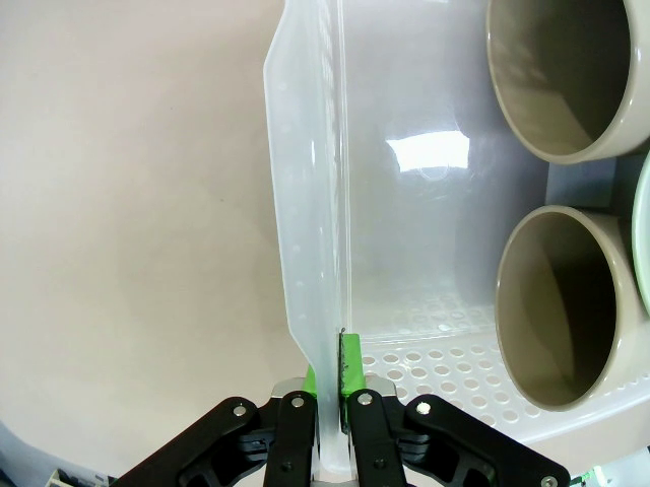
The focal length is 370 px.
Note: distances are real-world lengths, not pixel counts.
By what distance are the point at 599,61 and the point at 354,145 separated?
5.38 inches

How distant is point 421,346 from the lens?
0.661ft

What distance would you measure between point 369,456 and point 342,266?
4.59 inches

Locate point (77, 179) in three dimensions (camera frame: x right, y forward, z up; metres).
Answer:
(-0.143, 0.178, 0.041)

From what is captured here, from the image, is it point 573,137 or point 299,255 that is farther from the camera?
point 573,137

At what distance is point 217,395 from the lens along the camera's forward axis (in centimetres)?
23.5

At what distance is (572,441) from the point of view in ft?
0.823

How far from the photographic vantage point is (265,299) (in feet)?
0.661

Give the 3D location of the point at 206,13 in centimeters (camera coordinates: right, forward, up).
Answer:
(-5.5, 14.2, 11.0)

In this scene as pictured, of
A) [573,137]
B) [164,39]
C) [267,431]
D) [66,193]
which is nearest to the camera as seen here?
[267,431]

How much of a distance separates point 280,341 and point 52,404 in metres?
0.268

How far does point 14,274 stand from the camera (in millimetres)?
209

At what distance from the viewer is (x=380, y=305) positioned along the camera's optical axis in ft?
0.655

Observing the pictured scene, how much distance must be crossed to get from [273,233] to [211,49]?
9.7 cm

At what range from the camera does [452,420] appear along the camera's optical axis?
87 mm

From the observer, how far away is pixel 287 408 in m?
0.096

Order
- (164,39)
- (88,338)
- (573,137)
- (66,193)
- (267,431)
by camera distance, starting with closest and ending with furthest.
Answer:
(267,431), (573,137), (164,39), (66,193), (88,338)

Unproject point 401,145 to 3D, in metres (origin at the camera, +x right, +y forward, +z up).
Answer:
(0.036, 0.165, 0.048)

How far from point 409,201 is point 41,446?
507 millimetres

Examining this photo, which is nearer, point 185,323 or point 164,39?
point 164,39

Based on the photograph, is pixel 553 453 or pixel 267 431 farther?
pixel 553 453

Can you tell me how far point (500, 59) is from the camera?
0.139 meters

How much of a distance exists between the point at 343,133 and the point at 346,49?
0.131 feet
